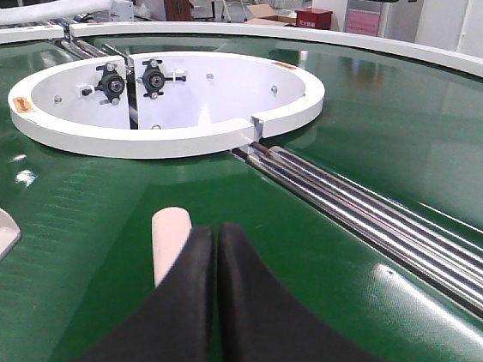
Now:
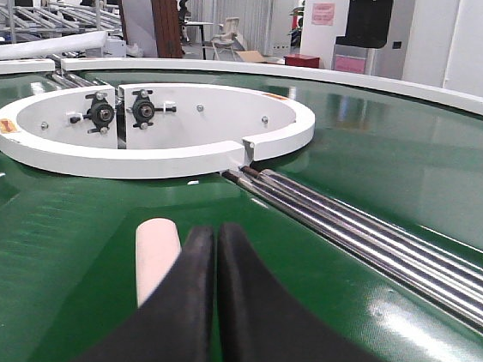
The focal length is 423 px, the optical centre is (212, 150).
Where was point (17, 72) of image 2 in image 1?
[27, 40]
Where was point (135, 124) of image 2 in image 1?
[145, 94]
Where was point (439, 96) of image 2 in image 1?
[452, 61]
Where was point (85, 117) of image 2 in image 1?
[96, 88]
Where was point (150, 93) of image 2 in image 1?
[160, 63]
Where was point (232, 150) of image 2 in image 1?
[241, 129]
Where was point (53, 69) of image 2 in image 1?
[62, 35]
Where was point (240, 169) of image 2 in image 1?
[250, 145]
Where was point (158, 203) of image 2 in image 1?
[171, 181]
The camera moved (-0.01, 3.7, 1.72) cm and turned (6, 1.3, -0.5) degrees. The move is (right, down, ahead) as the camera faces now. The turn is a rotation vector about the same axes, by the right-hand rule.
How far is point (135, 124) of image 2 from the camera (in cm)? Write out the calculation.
Same point in image 1: (145, 94)
Lens distortion: small
Corrected for the turn = (145, 94) rotated by (-6, -1.3, 0.5) degrees = (136, 138)
Shift in y = 138 − 124 = 14 px
Pixels from centre = 138 − 150 = -12 px
Depth = (focal length × move down − pixels from centre × move ahead) / shift = (423 × 3.7 − (-12) × 1.72) / 14 = (1565.1 − (-20.64)) / 14 = 1585.74 / 14 = 113.3 cm
